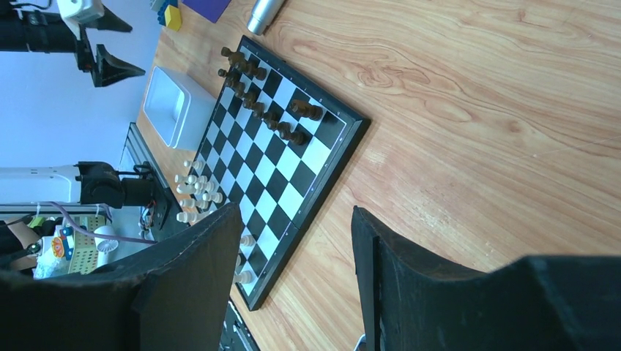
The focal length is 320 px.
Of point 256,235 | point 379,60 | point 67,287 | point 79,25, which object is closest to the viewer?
point 67,287

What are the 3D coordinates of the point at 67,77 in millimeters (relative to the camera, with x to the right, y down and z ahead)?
(-584, -236, 757)

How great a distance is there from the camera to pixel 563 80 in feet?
0.684

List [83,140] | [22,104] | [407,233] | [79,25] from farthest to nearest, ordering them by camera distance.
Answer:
1. [83,140]
2. [22,104]
3. [79,25]
4. [407,233]

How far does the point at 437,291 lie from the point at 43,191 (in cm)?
71.3

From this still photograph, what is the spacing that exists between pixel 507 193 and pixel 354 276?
0.158 metres

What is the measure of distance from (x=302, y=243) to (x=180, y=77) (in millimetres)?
412

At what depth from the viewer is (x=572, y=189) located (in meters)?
0.201

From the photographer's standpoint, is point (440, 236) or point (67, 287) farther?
point (440, 236)

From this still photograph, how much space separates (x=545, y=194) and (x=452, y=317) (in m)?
0.211

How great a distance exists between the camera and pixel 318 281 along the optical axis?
34.5cm

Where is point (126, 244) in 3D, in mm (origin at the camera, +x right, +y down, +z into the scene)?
(-481, 188, 828)

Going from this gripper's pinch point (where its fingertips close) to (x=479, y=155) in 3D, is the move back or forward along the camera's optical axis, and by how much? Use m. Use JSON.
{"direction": "forward", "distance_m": 0.093}

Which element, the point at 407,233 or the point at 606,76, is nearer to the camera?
the point at 606,76

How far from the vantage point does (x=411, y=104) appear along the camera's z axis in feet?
0.938

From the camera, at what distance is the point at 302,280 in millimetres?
363

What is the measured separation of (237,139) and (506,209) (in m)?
0.346

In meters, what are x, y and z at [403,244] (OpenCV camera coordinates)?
(0.029, 0.021, 0.094)

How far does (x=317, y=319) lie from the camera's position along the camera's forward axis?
0.343 m

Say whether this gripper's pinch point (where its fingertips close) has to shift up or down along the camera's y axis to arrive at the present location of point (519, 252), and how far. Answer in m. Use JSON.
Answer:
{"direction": "down", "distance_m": 0.037}

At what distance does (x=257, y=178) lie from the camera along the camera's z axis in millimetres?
416

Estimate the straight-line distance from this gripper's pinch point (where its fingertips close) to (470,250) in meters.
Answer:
0.165

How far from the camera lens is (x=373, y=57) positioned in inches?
12.63

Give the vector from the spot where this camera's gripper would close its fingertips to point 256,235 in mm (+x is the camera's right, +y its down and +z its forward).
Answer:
(-59, 62, 255)

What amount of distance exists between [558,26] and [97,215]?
115.6 centimetres

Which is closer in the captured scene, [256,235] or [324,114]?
[324,114]

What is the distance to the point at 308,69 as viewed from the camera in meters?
0.388
